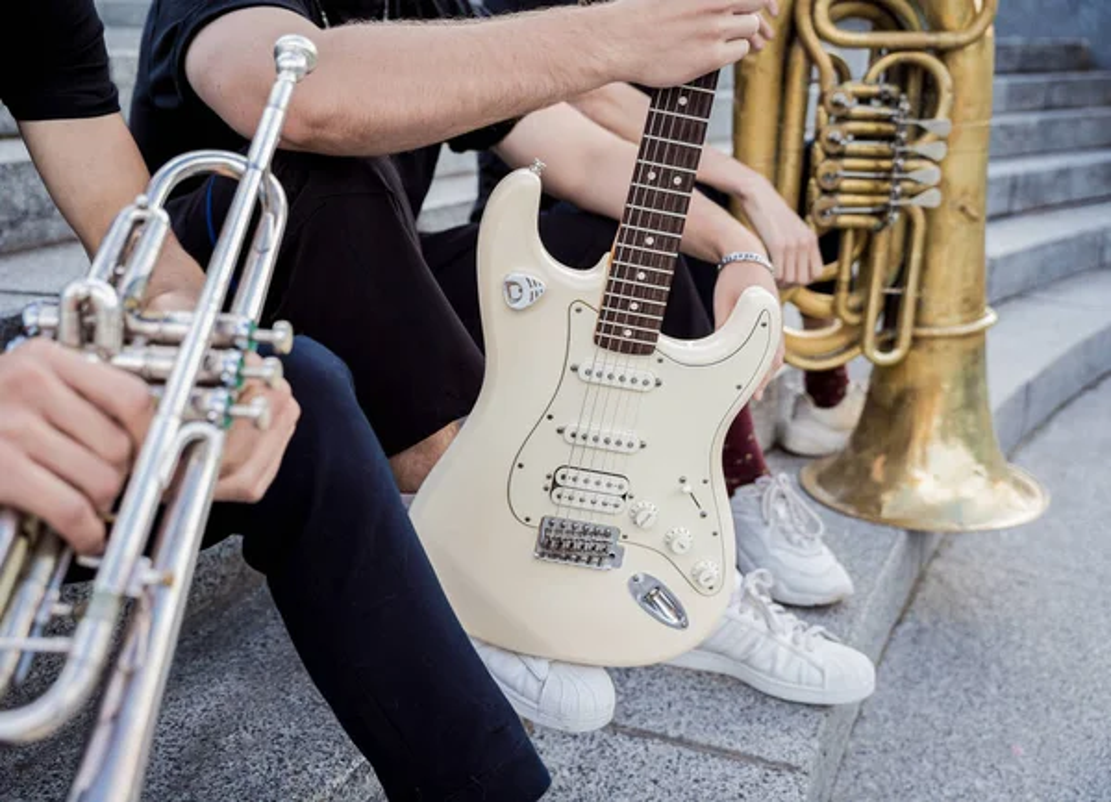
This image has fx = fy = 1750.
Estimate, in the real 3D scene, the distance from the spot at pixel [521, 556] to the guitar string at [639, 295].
roughly 0.27 m
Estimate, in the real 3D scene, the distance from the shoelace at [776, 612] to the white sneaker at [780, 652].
roughly 0.07 m
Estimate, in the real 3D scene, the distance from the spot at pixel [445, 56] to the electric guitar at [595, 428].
roughly 0.38 m
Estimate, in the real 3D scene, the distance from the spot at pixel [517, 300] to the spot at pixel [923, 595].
roughly 1.03 m
